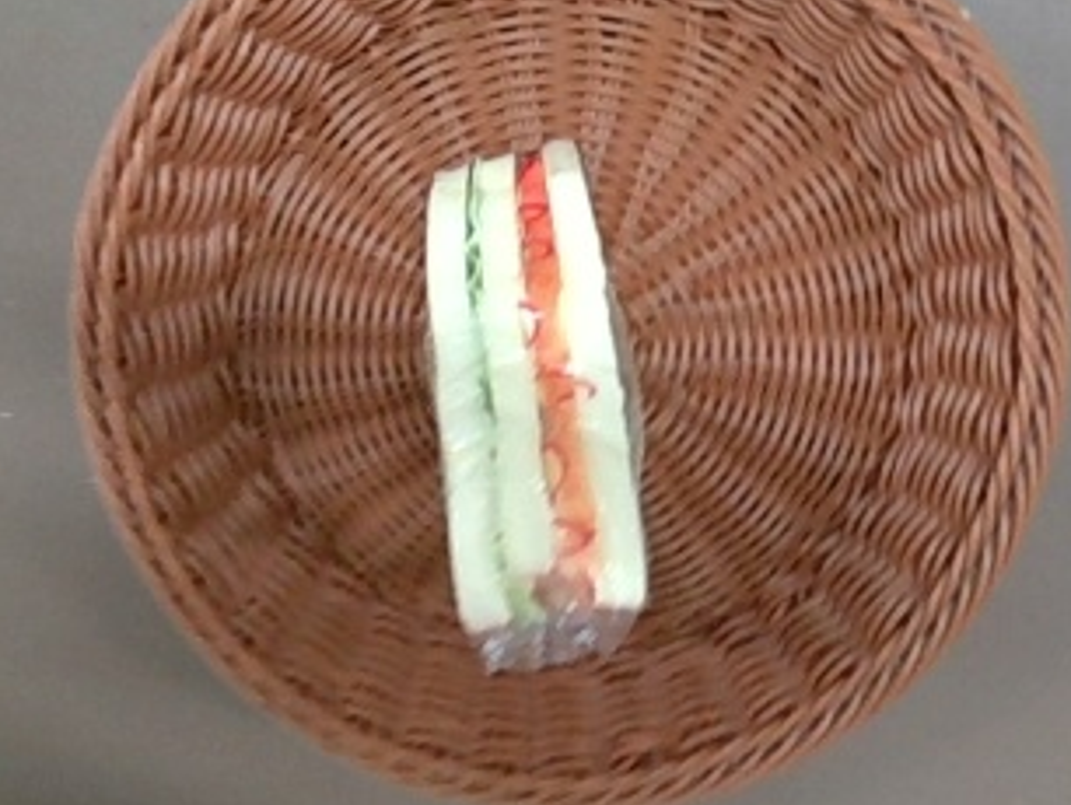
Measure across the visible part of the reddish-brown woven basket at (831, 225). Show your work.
True size: about 28.9 cm
Edge pixels: (78, 318), (1062, 318)
Size in pixels = 1062 - 78 = 984 px
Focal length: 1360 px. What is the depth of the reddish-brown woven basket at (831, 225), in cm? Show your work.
Depth = focal length * true size / size in pixels = 1360 * 28.9 / 984 = 39.9 cm
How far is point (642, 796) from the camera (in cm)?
43.3
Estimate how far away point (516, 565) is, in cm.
34.2
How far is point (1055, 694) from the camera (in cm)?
48.0
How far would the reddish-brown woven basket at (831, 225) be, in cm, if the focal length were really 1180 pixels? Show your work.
Depth = focal length * true size / size in pixels = 1180 * 28.9 / 984 = 34.7 cm
